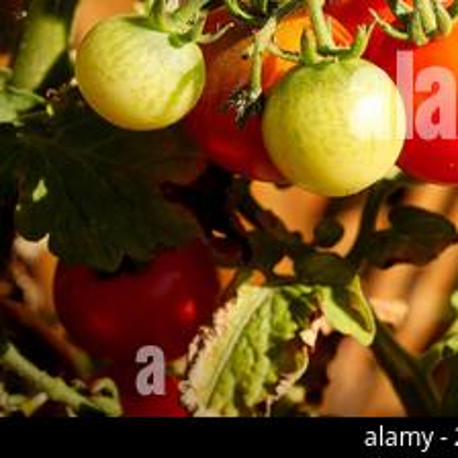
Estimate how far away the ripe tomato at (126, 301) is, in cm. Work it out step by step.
Opposite edges: (53, 299), (218, 299)
Physical size ≈ 3.3 cm
Apparent size = 218 - 53 = 165 px
Focal length ≈ 2450 px
Depth = focal length * physical size / apparent size = 2450 * 3.3 / 165 = 49.0 cm
